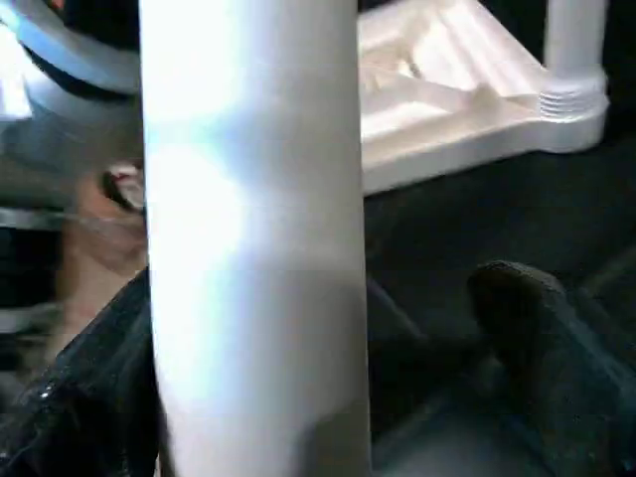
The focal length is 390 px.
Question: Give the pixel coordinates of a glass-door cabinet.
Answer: not in the image

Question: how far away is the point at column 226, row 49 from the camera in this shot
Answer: 6.0 cm

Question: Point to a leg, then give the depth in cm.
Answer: column 253, row 238, 6.1 cm

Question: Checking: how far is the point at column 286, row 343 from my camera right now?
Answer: 6.3 cm

